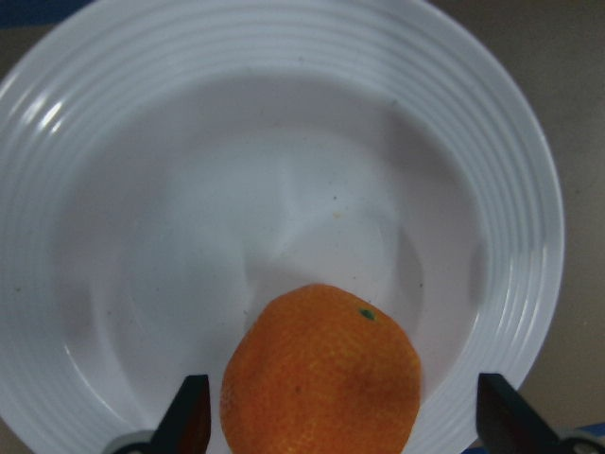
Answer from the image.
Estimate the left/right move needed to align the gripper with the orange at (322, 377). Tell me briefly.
0.7 centimeters to the left, more or less.
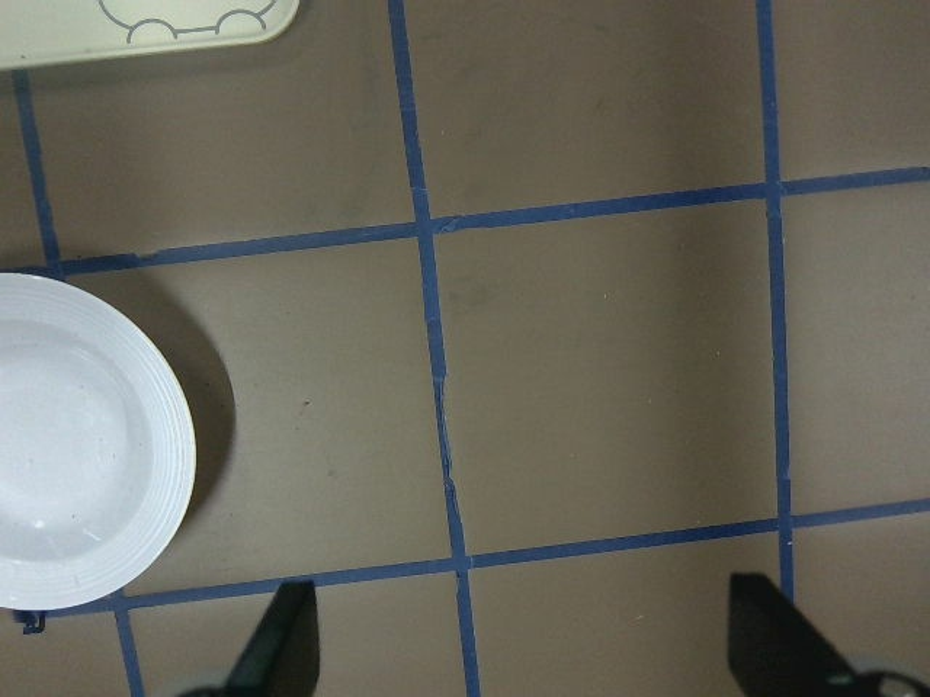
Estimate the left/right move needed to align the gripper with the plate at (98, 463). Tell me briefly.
26.6 centimeters to the left, more or less.
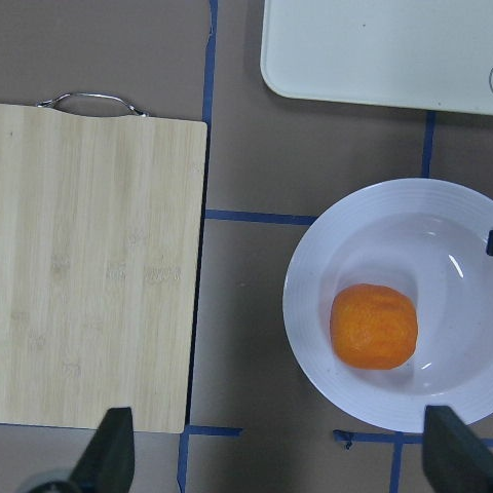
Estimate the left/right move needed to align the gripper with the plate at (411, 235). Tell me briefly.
16.6 centimeters to the right, more or less.
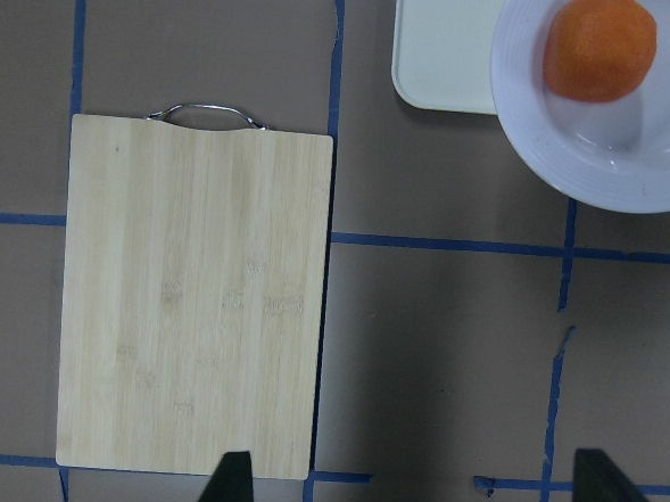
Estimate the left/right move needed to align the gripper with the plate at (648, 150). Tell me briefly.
18.9 centimeters to the right, more or less.
